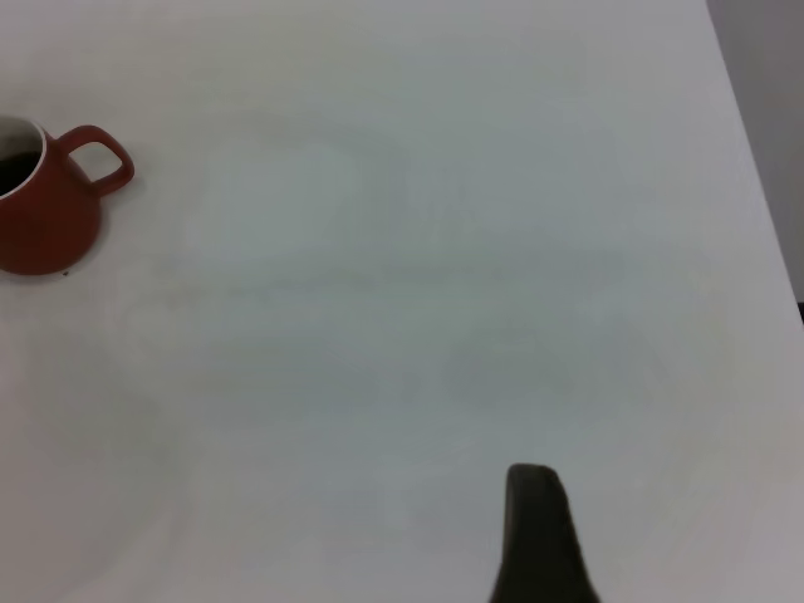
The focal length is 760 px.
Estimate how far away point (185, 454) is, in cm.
50.2
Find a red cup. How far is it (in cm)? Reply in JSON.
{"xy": [45, 214], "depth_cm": 52.9}
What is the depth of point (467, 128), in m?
0.630
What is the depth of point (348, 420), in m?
0.510
